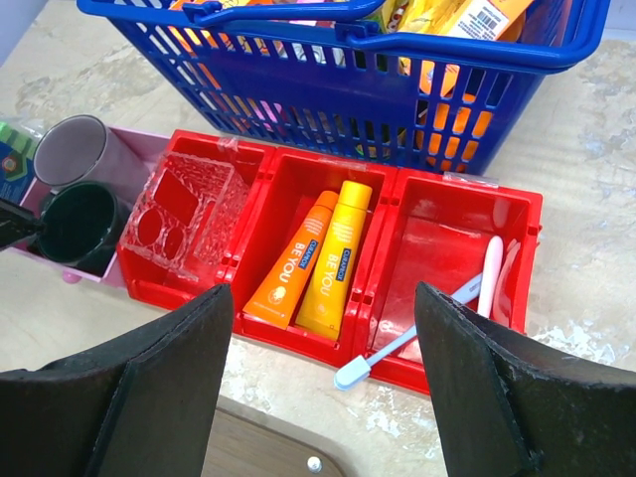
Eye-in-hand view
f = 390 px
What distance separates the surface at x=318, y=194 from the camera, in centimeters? Approximately 41.4cm
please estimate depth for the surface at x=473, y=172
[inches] Approximately 14.9in
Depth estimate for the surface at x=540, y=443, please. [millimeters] Approximately 63mm
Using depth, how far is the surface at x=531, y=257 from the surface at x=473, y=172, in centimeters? Approximately 11.3cm
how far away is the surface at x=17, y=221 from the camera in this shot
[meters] Approximately 0.354m
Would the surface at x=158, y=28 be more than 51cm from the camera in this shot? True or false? False
